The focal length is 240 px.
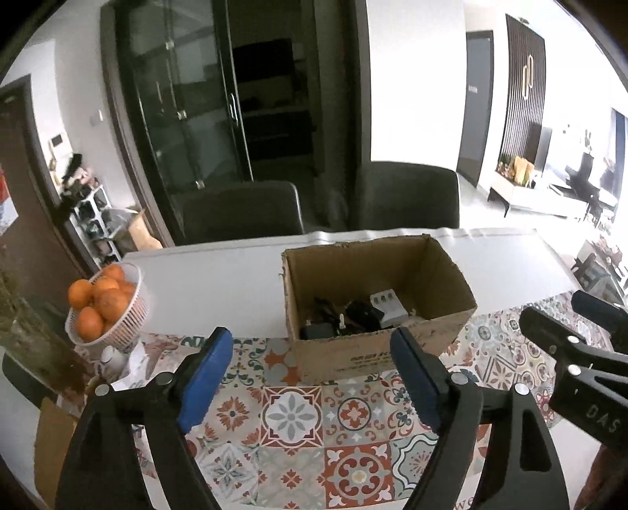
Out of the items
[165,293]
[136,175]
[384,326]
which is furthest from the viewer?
[136,175]

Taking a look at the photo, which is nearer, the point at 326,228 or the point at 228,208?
the point at 228,208

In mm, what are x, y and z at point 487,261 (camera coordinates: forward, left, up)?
(503, -455, 13)

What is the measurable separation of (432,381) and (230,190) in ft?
2.209

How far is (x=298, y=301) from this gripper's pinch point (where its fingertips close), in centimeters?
28.7

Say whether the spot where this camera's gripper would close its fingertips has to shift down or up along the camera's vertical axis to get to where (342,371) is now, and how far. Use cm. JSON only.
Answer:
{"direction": "down", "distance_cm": 11.2}

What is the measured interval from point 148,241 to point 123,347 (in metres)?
1.458

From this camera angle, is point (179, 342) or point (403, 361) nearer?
point (403, 361)

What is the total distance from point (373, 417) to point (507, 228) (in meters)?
0.723

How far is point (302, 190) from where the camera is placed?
230.1 centimetres

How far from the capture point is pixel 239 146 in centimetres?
128.0

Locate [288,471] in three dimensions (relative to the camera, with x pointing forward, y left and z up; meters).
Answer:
(0.244, 0.031, -0.283)

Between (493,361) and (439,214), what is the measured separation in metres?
0.552

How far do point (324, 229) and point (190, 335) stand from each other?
148.4cm

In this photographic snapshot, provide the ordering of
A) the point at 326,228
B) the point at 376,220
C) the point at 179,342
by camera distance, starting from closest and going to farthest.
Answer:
the point at 179,342 → the point at 376,220 → the point at 326,228

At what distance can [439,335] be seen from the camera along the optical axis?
0.270m

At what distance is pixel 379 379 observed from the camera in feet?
1.118

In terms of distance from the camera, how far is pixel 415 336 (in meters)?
0.258

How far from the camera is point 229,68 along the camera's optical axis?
93.5 cm

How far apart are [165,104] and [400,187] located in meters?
1.441

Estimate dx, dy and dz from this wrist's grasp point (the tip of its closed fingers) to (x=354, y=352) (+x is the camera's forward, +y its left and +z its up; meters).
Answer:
(0.137, -0.050, -0.066)

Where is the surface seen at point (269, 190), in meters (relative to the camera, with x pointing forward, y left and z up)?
(0.622, 0.112, 0.207)

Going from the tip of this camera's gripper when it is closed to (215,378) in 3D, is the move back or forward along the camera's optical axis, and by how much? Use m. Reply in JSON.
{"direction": "back", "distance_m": 0.044}

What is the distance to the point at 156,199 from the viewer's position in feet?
4.803

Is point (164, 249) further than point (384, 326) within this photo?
Yes

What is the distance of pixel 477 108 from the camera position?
2206 mm

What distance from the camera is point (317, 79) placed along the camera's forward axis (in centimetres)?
113.1
